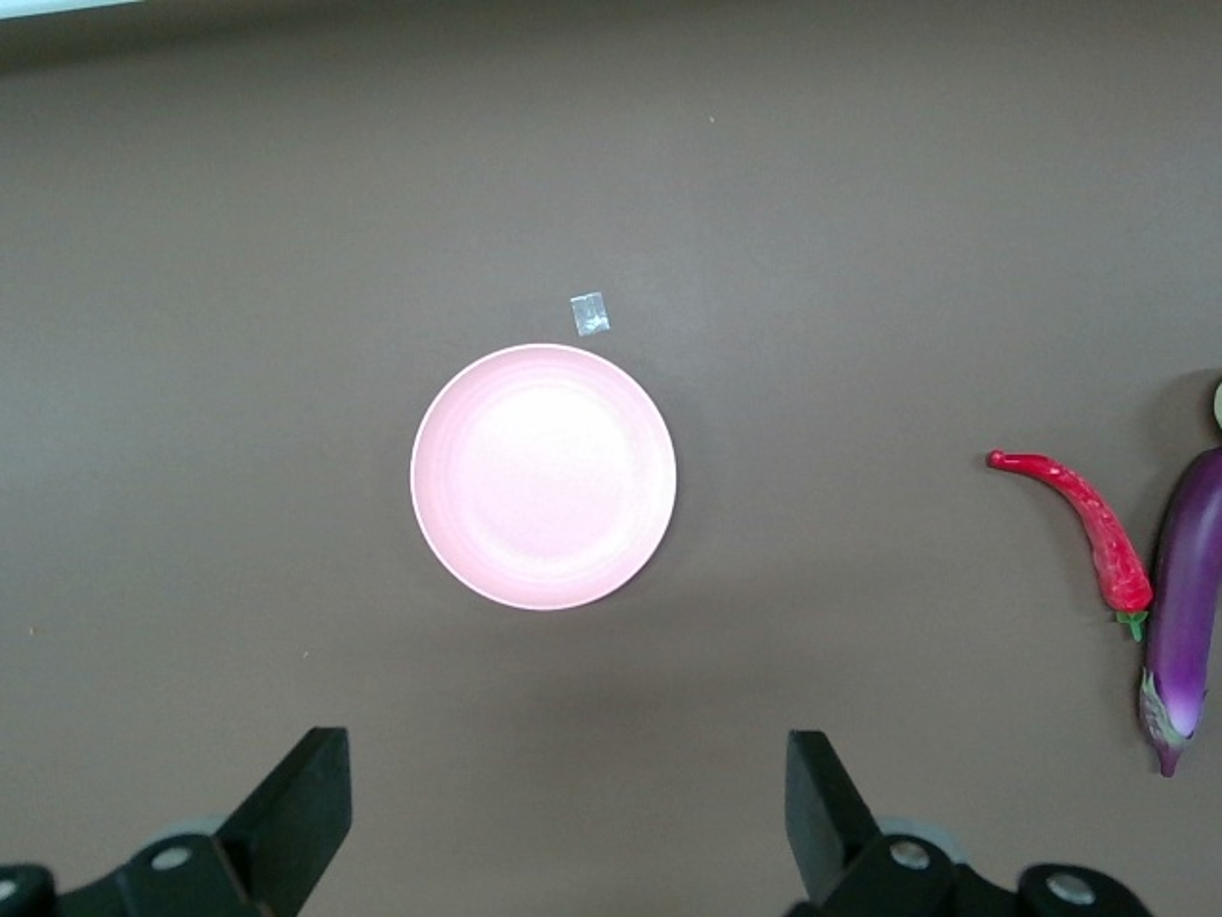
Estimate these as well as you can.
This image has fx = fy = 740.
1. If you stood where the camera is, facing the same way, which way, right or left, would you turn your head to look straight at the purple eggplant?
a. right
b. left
a
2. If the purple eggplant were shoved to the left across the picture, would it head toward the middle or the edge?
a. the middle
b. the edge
a
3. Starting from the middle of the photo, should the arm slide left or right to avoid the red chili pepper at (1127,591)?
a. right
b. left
b
